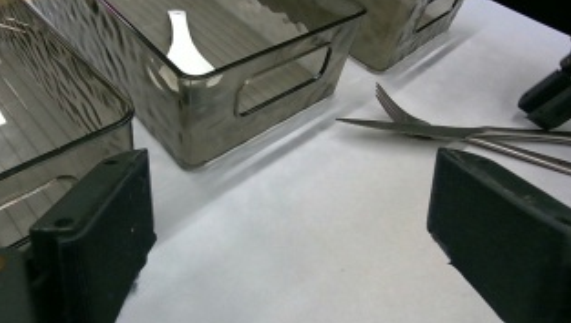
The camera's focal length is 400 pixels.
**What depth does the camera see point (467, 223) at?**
8.9 cm

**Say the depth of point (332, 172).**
27.5 cm

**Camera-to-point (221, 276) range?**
21.2 cm

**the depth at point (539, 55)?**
44.0 cm

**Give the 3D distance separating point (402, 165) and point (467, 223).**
20.9 cm

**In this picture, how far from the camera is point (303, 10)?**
31.7 cm

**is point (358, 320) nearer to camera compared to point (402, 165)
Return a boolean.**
true

